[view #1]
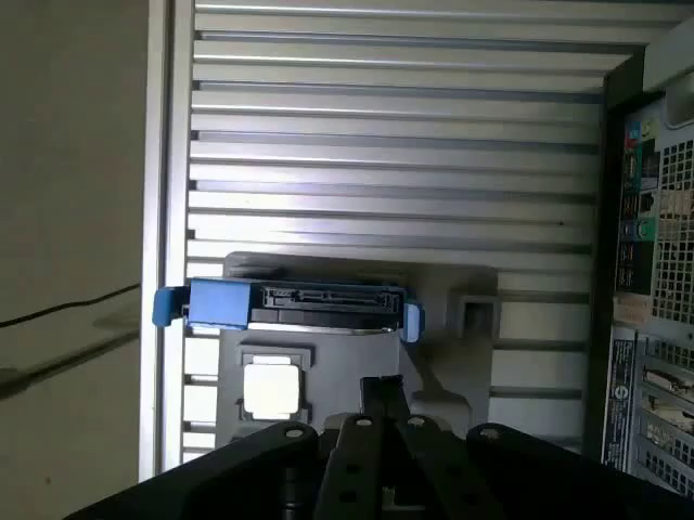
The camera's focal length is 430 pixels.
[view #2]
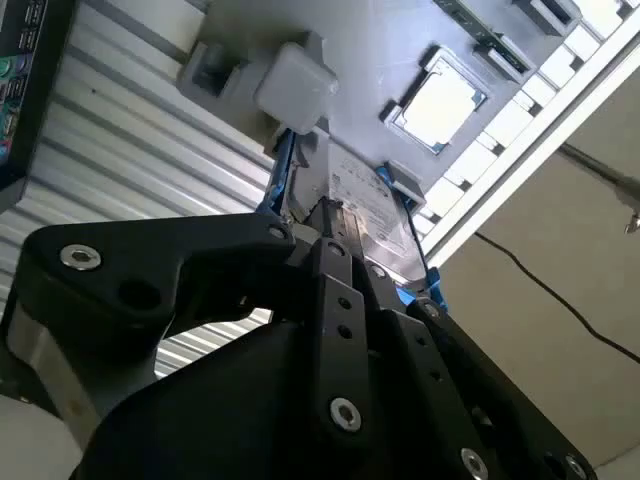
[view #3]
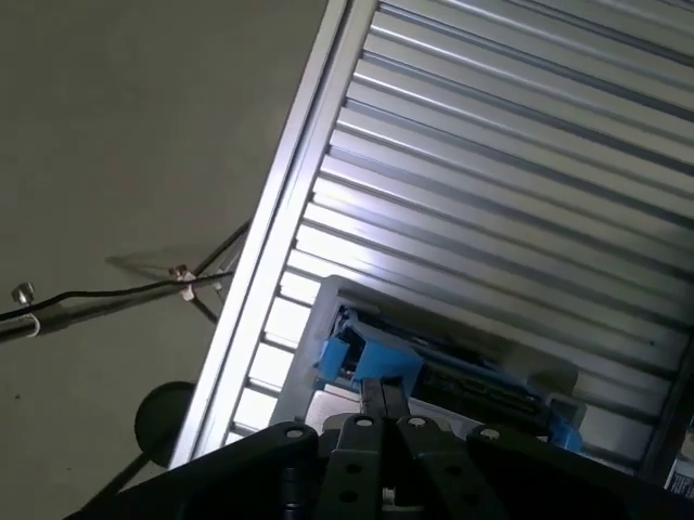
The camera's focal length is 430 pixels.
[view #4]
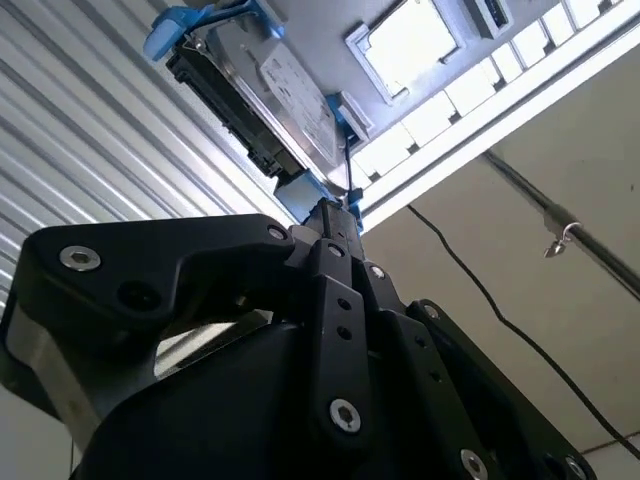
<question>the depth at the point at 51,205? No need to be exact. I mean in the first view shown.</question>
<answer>Around 121 centimeters.</answer>
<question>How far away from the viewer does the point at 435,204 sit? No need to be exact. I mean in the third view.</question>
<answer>Around 34 centimeters.</answer>
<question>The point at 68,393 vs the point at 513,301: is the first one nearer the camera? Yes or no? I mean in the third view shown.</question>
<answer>No.</answer>
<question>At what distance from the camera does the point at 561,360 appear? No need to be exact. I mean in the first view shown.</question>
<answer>Around 34 centimeters.</answer>
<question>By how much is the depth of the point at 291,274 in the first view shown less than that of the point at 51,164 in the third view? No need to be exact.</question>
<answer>81 centimeters.</answer>
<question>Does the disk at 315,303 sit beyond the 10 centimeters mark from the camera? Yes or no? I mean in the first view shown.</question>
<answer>Yes.</answer>
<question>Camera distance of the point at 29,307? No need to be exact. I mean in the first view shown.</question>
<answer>Around 121 centimeters.</answer>
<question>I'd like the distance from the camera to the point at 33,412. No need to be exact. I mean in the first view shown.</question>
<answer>Around 121 centimeters.</answer>
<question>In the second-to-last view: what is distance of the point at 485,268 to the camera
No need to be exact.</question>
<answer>Around 34 centimeters.</answer>
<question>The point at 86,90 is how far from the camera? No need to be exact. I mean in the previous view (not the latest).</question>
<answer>Around 114 centimeters.</answer>
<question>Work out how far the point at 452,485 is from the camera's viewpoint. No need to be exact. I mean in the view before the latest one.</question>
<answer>Around 9 centimeters.</answer>
